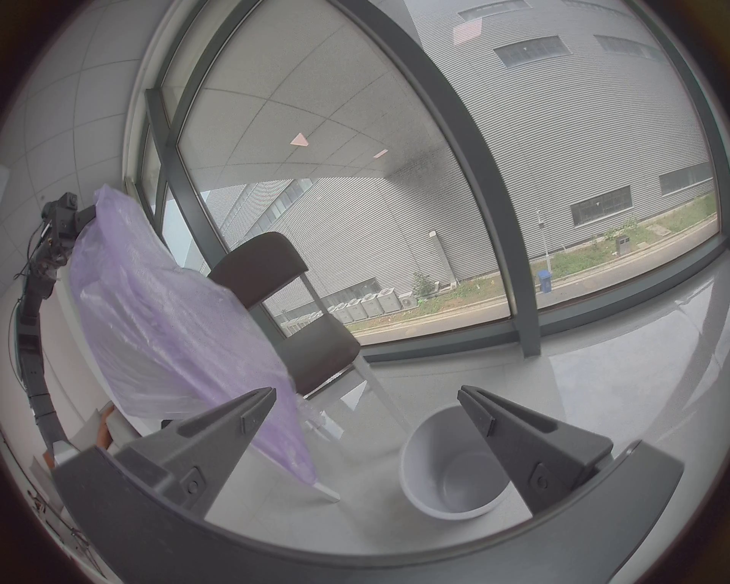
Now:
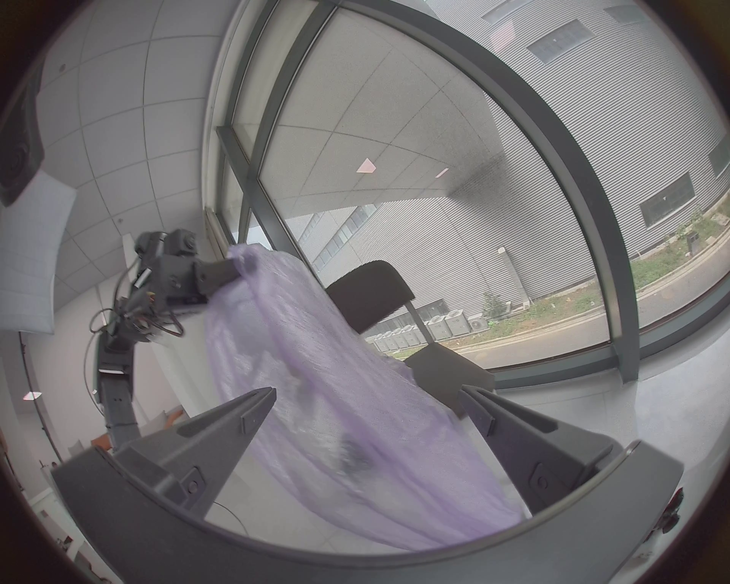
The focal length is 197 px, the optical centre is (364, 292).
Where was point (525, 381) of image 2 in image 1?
[426, 352]
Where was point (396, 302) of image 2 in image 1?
[288, 275]
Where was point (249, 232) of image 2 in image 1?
[166, 205]
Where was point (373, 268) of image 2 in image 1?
[265, 239]
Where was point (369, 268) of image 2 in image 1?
[261, 239]
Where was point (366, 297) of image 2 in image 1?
[258, 268]
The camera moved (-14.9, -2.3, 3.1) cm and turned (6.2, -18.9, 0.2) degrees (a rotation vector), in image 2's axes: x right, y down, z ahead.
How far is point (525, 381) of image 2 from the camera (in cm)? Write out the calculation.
Match in image 1: (426, 352)
Lens distortion: too large to triangulate
Depth ~ 63.9 cm
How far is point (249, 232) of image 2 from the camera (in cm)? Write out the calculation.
Match in image 1: (166, 205)
Lens distortion: too large to triangulate
Depth ~ 202.1 cm
